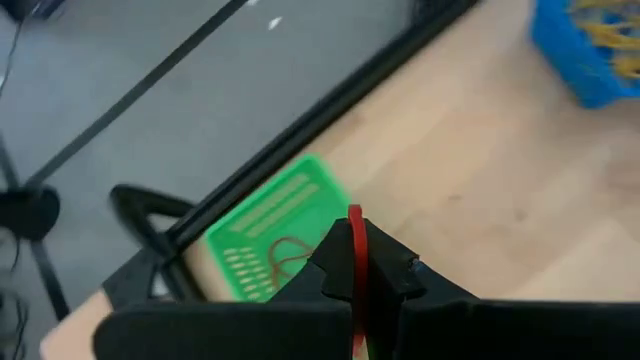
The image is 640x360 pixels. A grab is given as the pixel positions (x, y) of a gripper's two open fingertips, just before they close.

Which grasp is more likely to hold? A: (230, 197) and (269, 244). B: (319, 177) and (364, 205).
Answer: A

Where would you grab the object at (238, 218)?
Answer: [[262, 181], [293, 219]]

